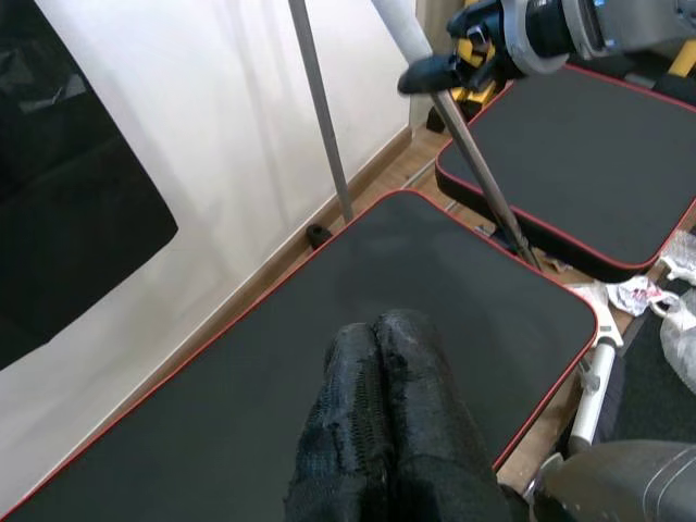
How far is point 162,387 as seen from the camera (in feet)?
1.429

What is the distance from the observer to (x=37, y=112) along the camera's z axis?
0.444 metres

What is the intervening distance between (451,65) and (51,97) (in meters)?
0.401

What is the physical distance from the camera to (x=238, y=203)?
0.868 m

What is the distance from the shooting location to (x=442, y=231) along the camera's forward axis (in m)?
0.511

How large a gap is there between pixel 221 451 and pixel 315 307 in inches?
6.46

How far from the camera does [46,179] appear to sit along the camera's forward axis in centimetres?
48.0

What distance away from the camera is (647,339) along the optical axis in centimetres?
86.9

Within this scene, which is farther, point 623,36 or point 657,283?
point 657,283

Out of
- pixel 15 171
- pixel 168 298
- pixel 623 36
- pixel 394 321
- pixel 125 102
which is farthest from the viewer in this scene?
pixel 168 298

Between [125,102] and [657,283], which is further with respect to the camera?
[657,283]

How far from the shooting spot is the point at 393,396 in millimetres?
73

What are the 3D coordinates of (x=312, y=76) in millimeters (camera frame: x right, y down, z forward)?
(-62, -285, 684)

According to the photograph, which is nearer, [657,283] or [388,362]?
[388,362]

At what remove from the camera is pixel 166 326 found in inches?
34.78

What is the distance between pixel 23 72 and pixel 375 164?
885 millimetres

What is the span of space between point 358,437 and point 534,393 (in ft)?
1.318

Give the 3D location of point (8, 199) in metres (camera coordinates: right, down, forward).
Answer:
(-0.361, -0.063, 0.459)

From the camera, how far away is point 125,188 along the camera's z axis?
56.7cm

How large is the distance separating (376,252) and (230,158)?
0.418 meters

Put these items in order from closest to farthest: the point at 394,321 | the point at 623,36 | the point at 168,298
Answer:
the point at 394,321
the point at 623,36
the point at 168,298

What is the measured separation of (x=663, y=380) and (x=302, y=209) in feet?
2.707

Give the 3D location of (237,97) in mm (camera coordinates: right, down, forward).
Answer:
(-191, -269, 729)
